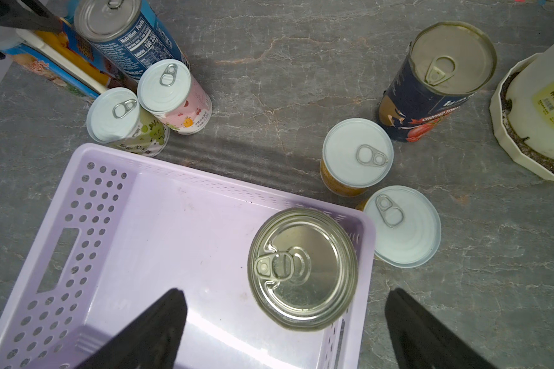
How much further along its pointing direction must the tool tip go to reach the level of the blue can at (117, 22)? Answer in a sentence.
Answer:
Along the tool axis, the blue can at (117, 22) sits beyond the tool tip by 22.8 centimeters.
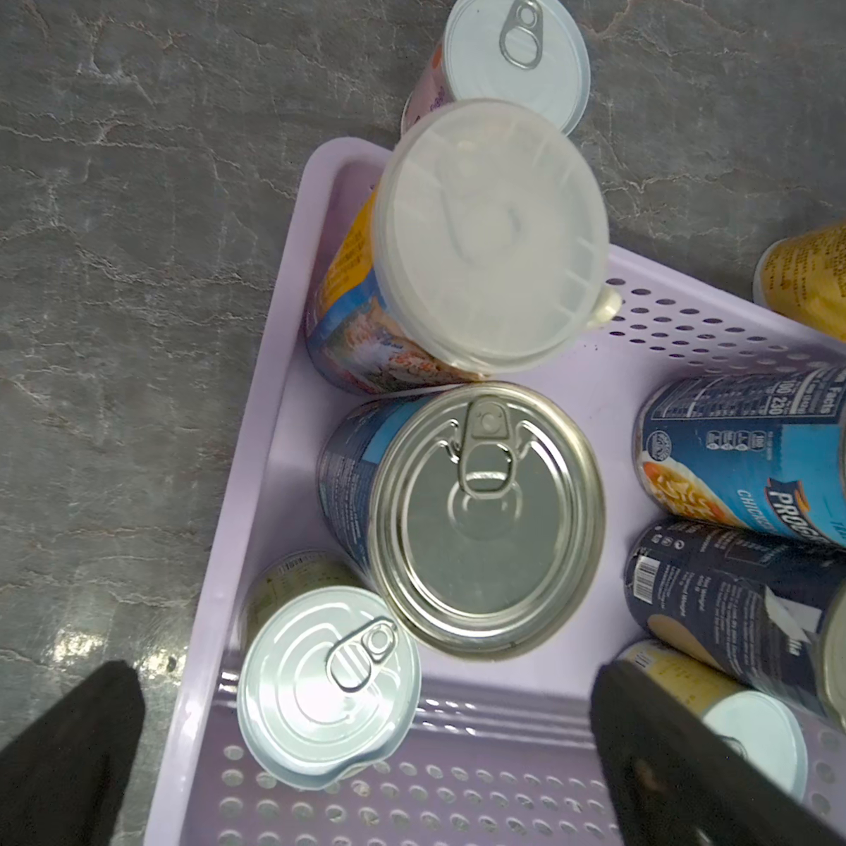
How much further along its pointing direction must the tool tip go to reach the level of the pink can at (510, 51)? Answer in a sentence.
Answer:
Along the tool axis, the pink can at (510, 51) sits beyond the tool tip by 20.4 centimeters.
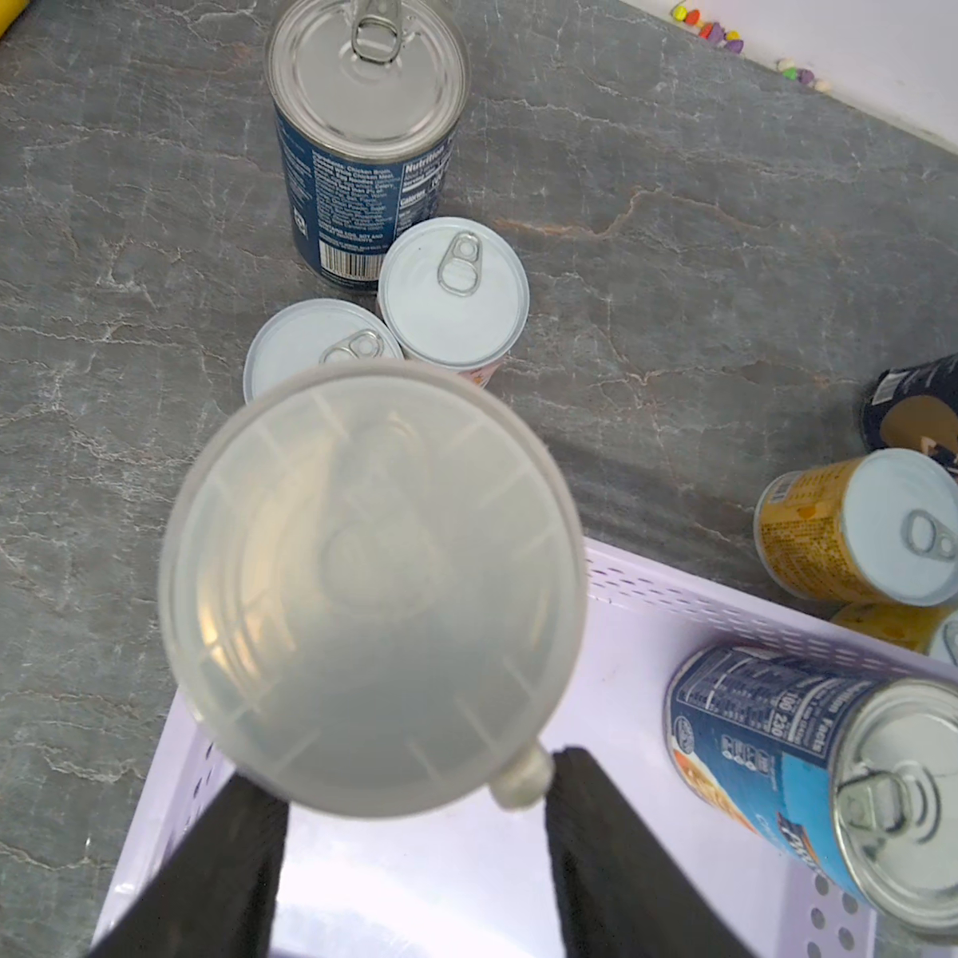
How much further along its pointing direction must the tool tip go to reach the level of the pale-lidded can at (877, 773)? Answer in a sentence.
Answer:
Along the tool axis, the pale-lidded can at (877, 773) sits beyond the tool tip by 6.9 centimeters.
